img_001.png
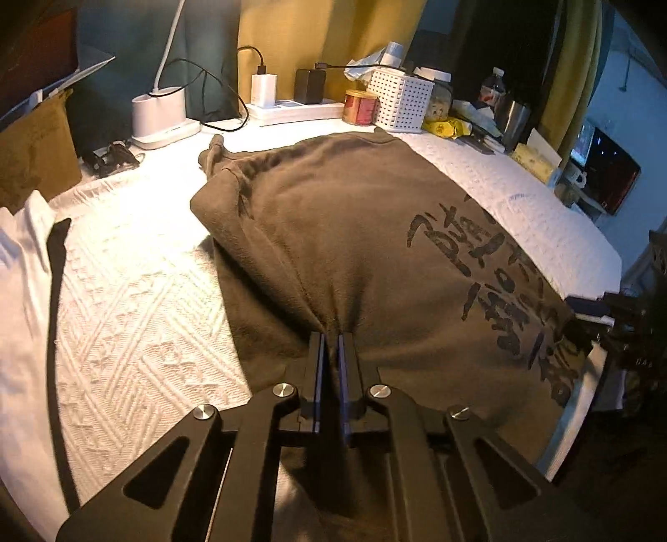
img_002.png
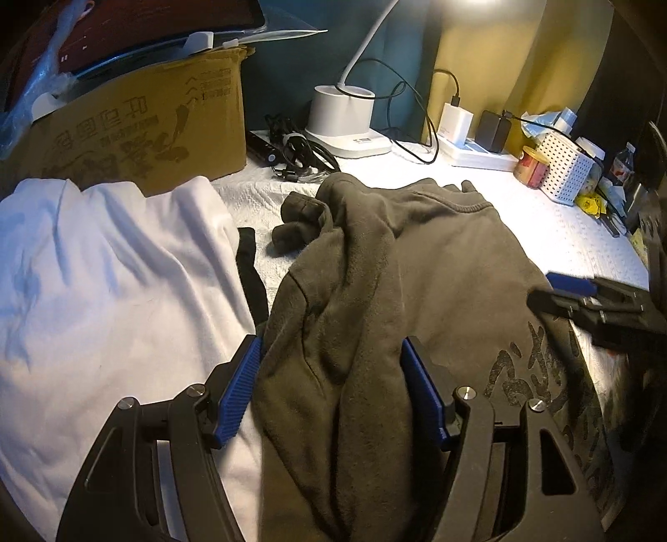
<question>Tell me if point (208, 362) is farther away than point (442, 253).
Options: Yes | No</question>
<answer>No</answer>
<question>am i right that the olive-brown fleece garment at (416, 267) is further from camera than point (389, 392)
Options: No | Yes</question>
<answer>Yes</answer>
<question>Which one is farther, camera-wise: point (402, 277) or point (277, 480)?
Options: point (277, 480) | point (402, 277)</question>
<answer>point (402, 277)</answer>
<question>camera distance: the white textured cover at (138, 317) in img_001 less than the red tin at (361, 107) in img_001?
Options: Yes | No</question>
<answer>Yes</answer>
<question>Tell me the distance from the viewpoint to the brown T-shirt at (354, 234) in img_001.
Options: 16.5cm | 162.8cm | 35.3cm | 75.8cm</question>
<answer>16.5cm</answer>
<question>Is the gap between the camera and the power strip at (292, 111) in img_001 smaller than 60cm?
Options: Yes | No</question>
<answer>Yes</answer>
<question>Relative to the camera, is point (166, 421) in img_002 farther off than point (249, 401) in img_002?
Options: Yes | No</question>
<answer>No</answer>
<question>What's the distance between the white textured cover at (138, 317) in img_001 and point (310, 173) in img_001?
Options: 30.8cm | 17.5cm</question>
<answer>17.5cm</answer>
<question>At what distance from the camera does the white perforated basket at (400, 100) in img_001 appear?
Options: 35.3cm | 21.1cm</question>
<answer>35.3cm</answer>
